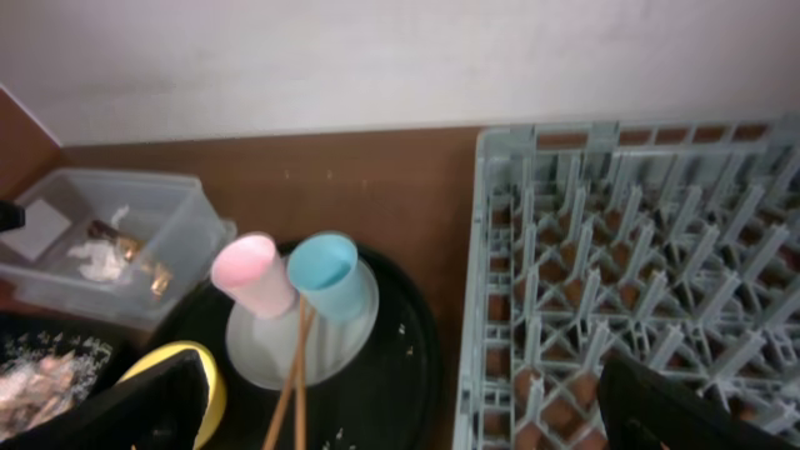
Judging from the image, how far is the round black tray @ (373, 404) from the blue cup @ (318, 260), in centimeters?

16.6

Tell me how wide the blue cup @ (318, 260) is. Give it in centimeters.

7.3

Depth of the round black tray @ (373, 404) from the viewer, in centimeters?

41.2

